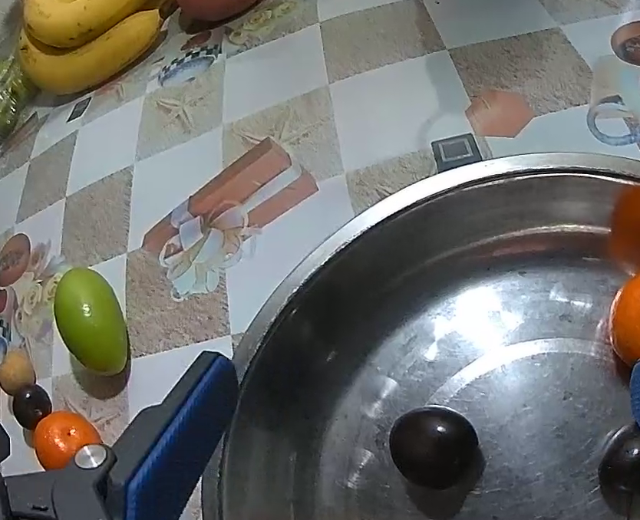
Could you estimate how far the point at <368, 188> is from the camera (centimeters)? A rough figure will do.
21 cm

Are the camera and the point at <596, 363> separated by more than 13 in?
No

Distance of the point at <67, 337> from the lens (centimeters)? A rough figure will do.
21 cm

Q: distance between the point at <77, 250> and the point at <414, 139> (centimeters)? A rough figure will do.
22 cm

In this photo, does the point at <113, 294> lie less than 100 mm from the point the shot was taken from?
No

